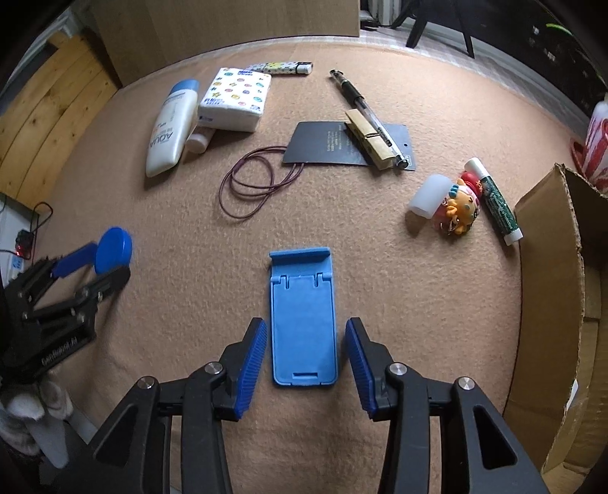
**What is the distance between the camera and the spot at (x=145, y=116)? Answer in a sentence.**
The z-distance from the camera to the spot at (x=145, y=116) is 22.8 cm.

**Check: the spot at (x=325, y=266) nearer than 6 cm to camera? Return a boolean.**
False

**Can you tell how far the spot at (x=131, y=122) is from the camera? Answer in a sentence.**
The z-distance from the camera to the spot at (x=131, y=122) is 23.4 cm.

**For this image, determine the depth of the spot at (x=432, y=163). Answer in a sentence.**
The picture puts the spot at (x=432, y=163) at a depth of 15.0 cm.

**What's the depth to the spot at (x=247, y=282)? Answer in a sentence.**
The spot at (x=247, y=282) lies at roughly 14.3 cm from the camera.

**The spot at (x=414, y=137) or the spot at (x=388, y=391), farther from camera? Answer in a sentence.**
Between the spot at (x=414, y=137) and the spot at (x=388, y=391), the greater distance from the camera belongs to the spot at (x=414, y=137).

**Kindly provide the distance between the spot at (x=388, y=391) and the spot at (x=247, y=282). Answer in a sentence.**
Going straight from the spot at (x=388, y=391) to the spot at (x=247, y=282) covers 10.4 cm.

